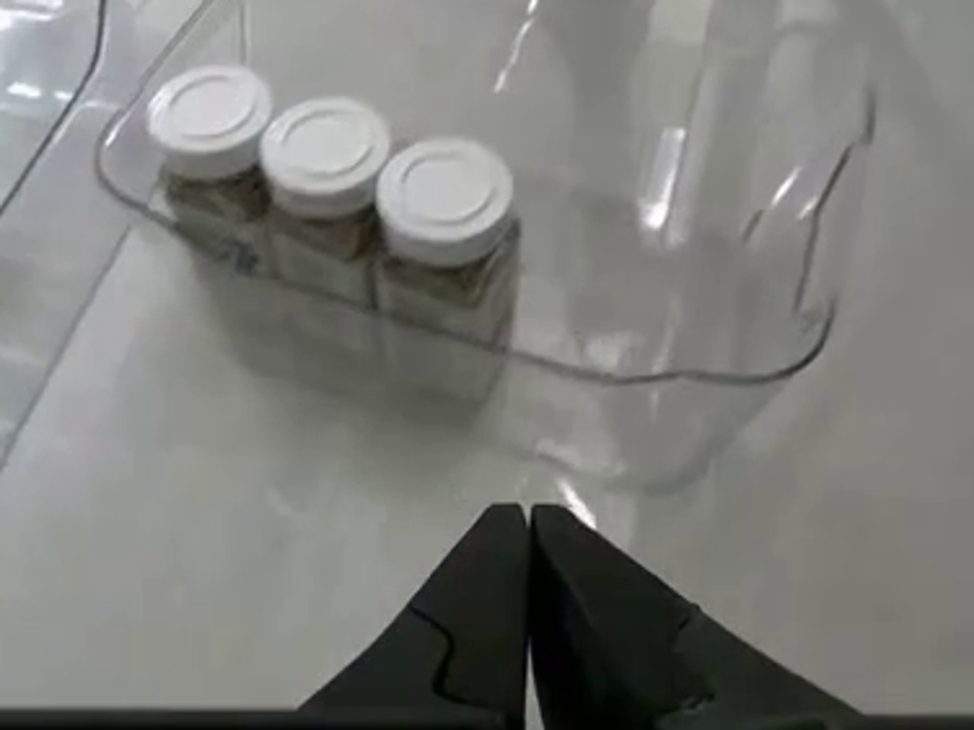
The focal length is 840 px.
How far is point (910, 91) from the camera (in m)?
0.451
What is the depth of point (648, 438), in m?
0.355
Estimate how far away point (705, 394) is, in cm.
36.5
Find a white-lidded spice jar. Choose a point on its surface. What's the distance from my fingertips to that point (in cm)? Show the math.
Where the fingertips would meet: pixel (533, 547), depth ≈ 11.0 cm
White-lidded spice jar: pixel (211, 104), depth ≈ 29.7 cm
Ahead = object depth - fingertip depth = 29.7 - 11.0 = 18.7 cm
Right of the fingertips ≈ -9.7 cm
Down from the fingertips ≈ -12.4 cm
Straight-line distance = √(ahead² + right² + down²) = √(18.7² + (-9.7)² + (-12.4)²) = 24.4 cm
